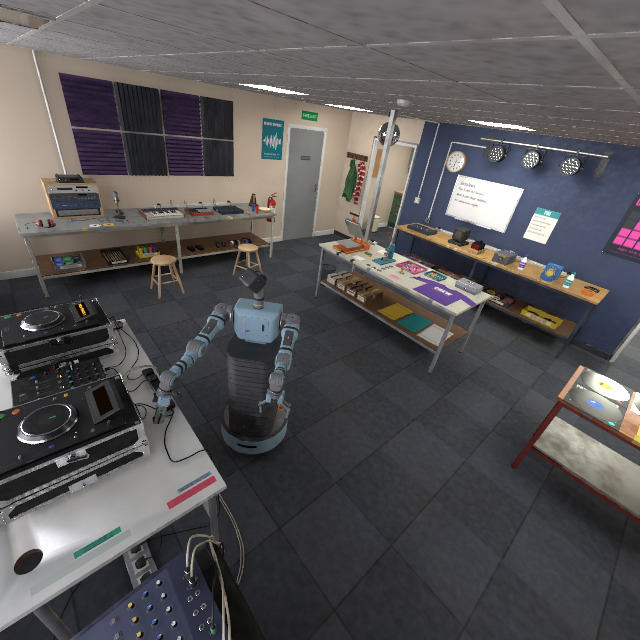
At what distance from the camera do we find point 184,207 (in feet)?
15.929

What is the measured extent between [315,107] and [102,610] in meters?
6.609

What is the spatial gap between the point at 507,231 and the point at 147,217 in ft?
16.460

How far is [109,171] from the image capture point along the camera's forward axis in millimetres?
4119

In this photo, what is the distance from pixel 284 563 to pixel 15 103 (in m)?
4.957

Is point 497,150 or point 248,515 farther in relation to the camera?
point 497,150

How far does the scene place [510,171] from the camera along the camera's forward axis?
447.9cm

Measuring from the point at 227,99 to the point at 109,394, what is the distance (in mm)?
4768

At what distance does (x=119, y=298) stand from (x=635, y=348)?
7.089m

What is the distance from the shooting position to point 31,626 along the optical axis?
1.500m

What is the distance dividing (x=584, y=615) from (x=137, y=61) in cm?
506.0

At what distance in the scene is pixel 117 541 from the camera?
3.980ft

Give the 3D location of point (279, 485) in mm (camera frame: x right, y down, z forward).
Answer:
(-282, 1152, 2224)

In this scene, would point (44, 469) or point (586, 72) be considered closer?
point (586, 72)

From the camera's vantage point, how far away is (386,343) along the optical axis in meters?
3.876

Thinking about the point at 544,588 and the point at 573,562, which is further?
the point at 573,562

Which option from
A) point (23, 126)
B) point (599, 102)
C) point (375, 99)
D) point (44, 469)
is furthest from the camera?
point (23, 126)

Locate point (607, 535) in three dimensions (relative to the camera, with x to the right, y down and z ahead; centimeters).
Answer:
(201.0, 150.7, 223.4)

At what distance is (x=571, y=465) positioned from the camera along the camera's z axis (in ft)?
7.726

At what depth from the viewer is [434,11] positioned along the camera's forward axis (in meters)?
0.635

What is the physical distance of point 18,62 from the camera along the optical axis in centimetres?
322.6

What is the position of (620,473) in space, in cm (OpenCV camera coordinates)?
(221.3, 113.0, 235.2)

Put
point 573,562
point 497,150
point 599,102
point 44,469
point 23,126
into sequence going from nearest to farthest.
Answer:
1. point 44,469
2. point 599,102
3. point 573,562
4. point 23,126
5. point 497,150
